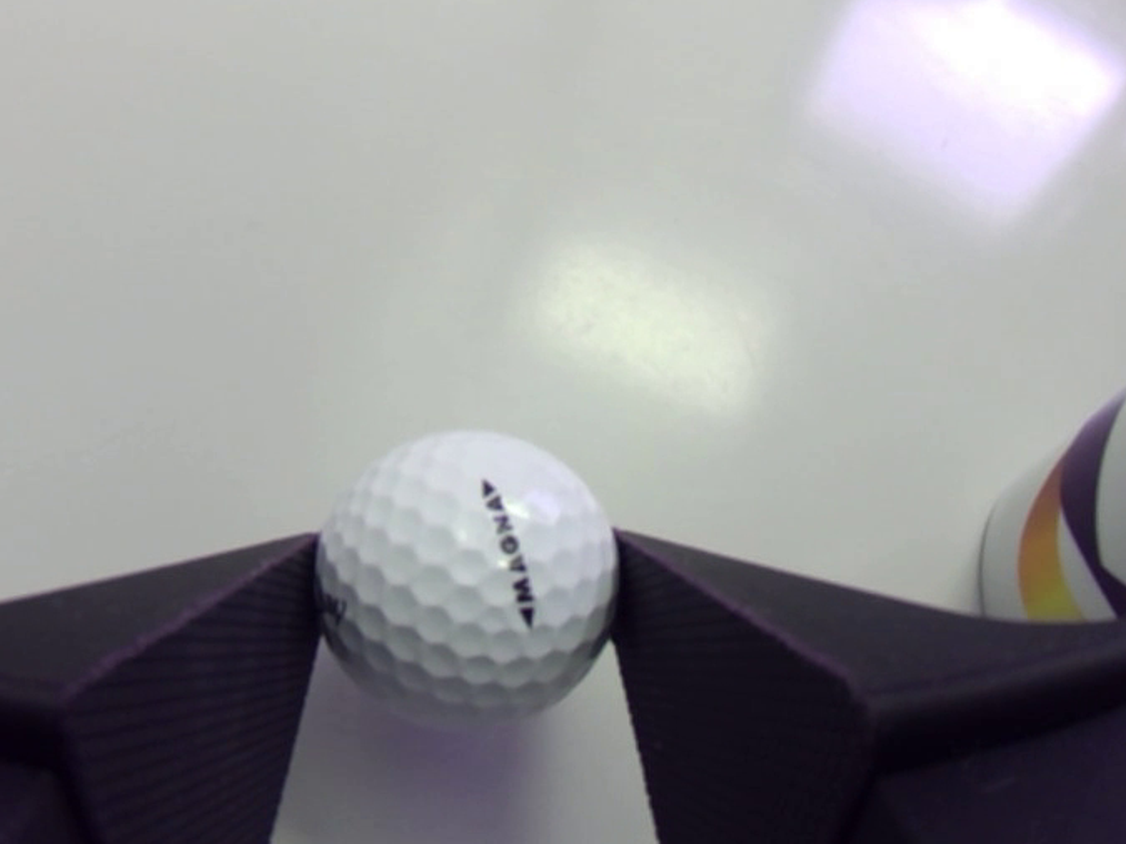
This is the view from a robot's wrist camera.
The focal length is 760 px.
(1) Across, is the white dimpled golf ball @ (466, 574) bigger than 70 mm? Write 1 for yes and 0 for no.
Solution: 0
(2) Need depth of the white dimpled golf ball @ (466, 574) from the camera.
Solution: 10.8 cm from the camera.
